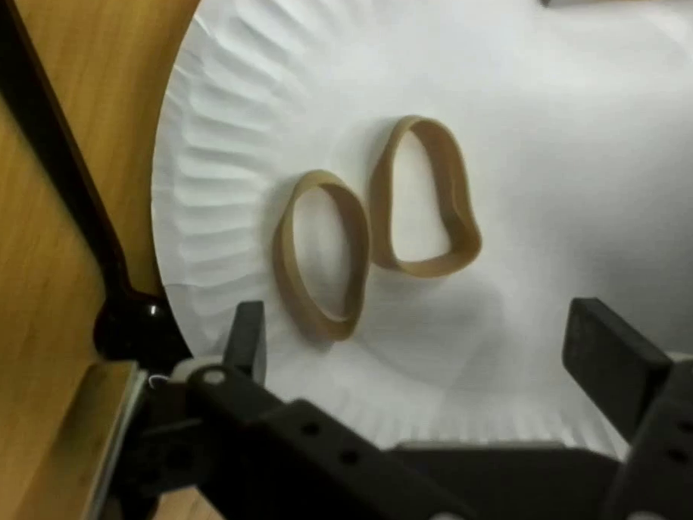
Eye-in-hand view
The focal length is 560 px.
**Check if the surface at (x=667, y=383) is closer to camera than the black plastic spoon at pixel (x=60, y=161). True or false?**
true

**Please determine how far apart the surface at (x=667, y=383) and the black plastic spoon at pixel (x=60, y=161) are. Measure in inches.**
It comes to 6.6 inches.

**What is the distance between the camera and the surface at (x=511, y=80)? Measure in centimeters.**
Roughly 17.1 centimeters.

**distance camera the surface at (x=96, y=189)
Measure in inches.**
The surface at (x=96, y=189) sits about 6.8 inches away.

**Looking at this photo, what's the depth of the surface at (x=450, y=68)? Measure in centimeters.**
Somewhere near 16.8 centimeters.

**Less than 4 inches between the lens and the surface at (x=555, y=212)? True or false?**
false

